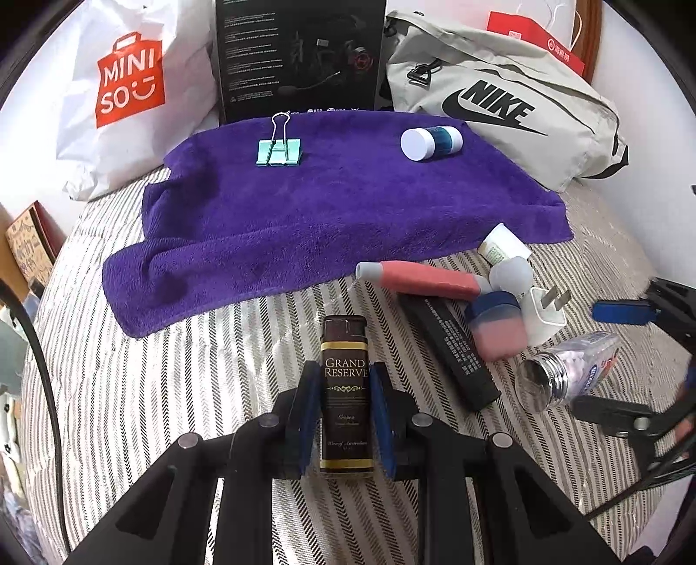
[request] Does the pink eraser at (429, 279) or the white-and-teal container at (429, 140) sit farther from the camera? Reply in plain English.
[reply] The white-and-teal container is further.
[request] How far is the grey Nike bag at (500, 104) from where the picture was taken? Reply in plain English.
[reply] I'd estimate 23 centimetres.
[request] Depth reading at the dark brown Grand Reserve bottle at (346, 391)? Reply in plain English.
[reply] I'd estimate 11 centimetres.
[request] Please report the distance between the lens and the purple towel at (313, 208). Reply in plain English.
[reply] About 19 centimetres from the camera.
